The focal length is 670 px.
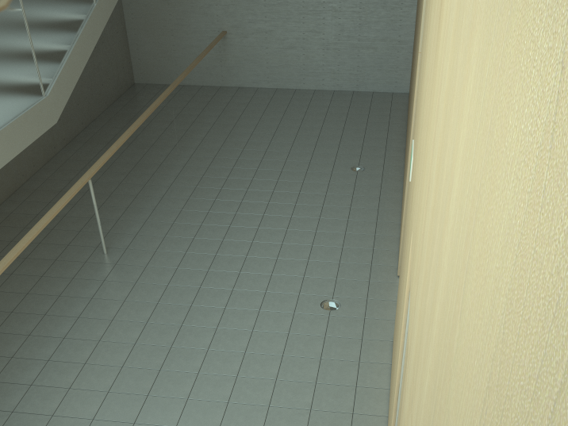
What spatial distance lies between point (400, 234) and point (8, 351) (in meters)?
4.07

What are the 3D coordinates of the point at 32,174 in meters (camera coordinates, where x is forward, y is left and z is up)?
(9.10, 3.21, 0.45)

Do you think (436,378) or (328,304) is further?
(328,304)

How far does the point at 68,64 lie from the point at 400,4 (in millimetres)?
6239

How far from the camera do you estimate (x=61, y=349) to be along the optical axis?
572 centimetres

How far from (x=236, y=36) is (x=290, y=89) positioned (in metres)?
1.18

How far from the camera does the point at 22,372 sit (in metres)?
5.44

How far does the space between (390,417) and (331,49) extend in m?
8.68

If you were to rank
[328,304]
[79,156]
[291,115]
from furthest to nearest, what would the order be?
[291,115] → [79,156] → [328,304]

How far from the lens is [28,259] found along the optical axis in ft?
23.5

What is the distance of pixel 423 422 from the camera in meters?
1.23

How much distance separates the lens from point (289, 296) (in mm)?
6398

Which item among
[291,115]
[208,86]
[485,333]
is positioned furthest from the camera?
[208,86]

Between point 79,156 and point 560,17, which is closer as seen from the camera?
point 560,17

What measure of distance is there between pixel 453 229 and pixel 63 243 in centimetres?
695

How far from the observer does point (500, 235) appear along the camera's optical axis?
0.57m

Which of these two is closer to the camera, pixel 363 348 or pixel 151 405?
pixel 151 405

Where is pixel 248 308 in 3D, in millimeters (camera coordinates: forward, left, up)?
(6228, 328, -867)

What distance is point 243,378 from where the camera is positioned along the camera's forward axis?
5.30 metres

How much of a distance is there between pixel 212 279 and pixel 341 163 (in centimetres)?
324

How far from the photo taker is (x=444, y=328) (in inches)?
38.9

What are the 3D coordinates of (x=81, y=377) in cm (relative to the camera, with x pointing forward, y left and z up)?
(537, 165, -131)

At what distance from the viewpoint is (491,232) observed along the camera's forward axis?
626mm
